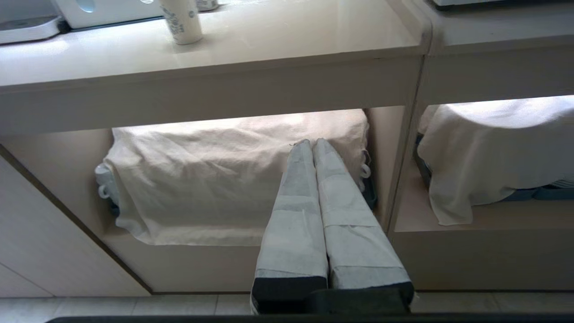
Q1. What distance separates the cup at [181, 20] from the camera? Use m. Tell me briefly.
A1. About 0.497 m.

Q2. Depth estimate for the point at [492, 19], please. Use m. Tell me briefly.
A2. Roughly 0.451 m.

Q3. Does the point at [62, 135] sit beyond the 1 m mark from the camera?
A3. no

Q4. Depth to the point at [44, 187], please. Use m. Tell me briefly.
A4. Roughly 0.686 m.

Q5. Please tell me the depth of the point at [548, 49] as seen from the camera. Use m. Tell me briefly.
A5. 0.411 m.

